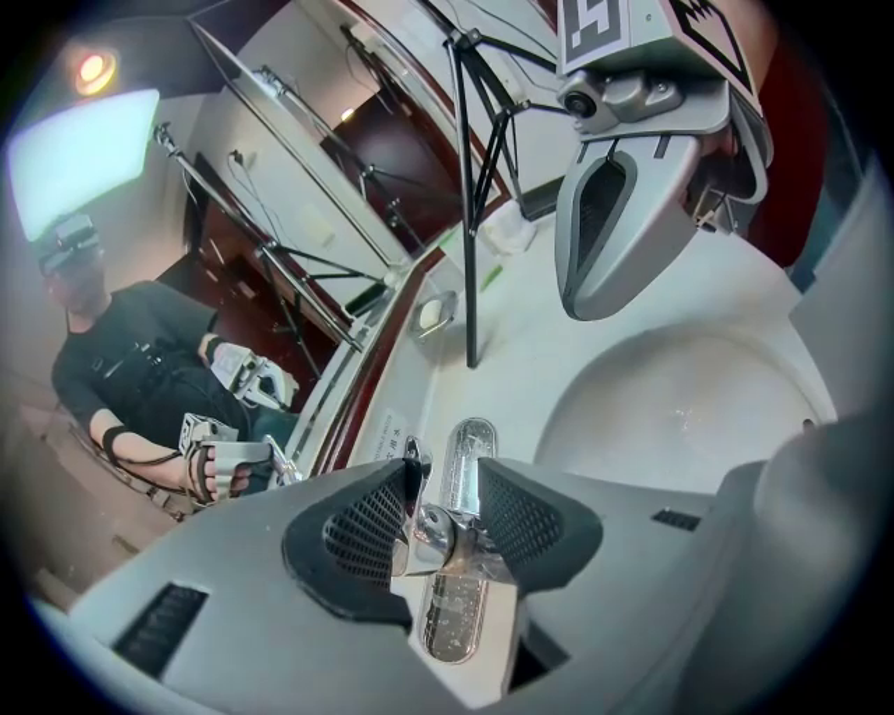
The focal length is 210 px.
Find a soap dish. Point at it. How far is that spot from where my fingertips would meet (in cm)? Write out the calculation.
Where the fingertips would meet: pixel (457, 450), depth ≈ 11.0 cm
Soap dish: pixel (449, 299), depth ≈ 34.3 cm
Ahead = object depth - fingertip depth = 34.3 - 11.0 = 23.3 cm
Right of the fingertips ≈ 0.2 cm
Down from the fingertips ≈ -14.4 cm
Distance = √(ahead² + right² + down²) = √(23.3² + 0.2² + (-14.4)²) = 27.4 cm
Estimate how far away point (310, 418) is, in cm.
57.2
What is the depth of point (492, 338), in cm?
34.9
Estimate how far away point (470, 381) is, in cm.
31.6
